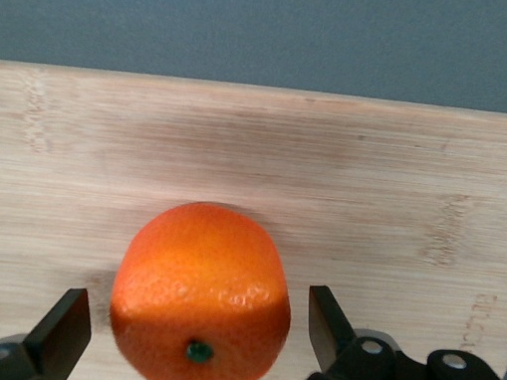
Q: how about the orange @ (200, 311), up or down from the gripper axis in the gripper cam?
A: up
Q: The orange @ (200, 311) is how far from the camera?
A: 12.7 cm
